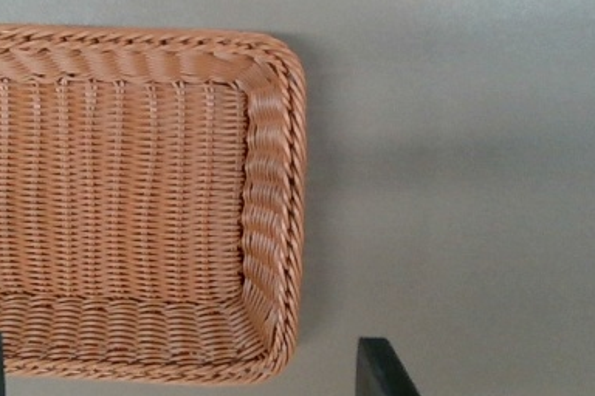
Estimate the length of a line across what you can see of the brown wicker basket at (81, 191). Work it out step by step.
Physical size ~ 24.3 cm
Opposite edges: (35, 373), (45, 27)
Size in the image = sqrt((45 - 35)**2 + (373 - 27)**2) = 346 px
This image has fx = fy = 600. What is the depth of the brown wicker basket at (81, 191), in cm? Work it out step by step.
Depth = focal length * physical size / size in the image = 600 * 24.3 / 346 = 42.1 cm
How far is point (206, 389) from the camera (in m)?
0.49
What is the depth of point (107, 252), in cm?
46.8
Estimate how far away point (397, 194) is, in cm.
46.1
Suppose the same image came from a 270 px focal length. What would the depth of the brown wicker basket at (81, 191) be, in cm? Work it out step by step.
Depth = focal length * physical size / size in the image = 270 * 24.3 / 346 = 19.0 cm
